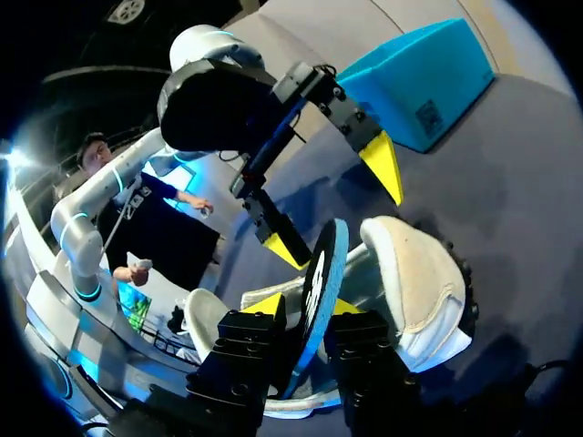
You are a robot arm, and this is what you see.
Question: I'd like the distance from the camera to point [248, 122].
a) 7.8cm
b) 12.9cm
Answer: b

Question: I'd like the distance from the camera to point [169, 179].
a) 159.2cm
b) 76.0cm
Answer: a

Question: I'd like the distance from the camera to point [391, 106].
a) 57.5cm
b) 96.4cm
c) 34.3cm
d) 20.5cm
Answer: d

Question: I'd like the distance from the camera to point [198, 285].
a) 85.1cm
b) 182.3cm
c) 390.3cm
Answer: a

